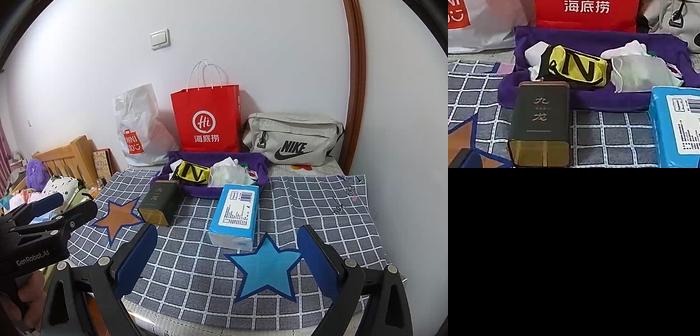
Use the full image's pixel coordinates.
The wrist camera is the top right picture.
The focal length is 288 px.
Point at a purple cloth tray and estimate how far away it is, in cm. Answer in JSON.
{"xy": [691, 71], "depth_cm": 53.7}
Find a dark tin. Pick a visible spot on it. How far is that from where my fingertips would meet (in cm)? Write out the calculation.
Where the fingertips would meet: at (589, 148), depth: about 13.1 cm
Dark tin: at (541, 125), depth: about 36.3 cm
Ahead = object depth - fingertip depth = 36.3 - 13.1 = 23.2 cm
Right of the fingertips: about -6.2 cm
Down from the fingertips: about 3.2 cm
Straight-line distance = sqrt(ahead^2 + right^2 + down^2) = sqrt(23.2^2 + (-6.2)^2 + 3.2^2) = 24.2 cm
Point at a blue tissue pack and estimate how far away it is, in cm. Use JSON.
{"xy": [684, 134], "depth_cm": 36.8}
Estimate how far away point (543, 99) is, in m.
0.403
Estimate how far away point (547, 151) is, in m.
0.359
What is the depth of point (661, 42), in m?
0.623
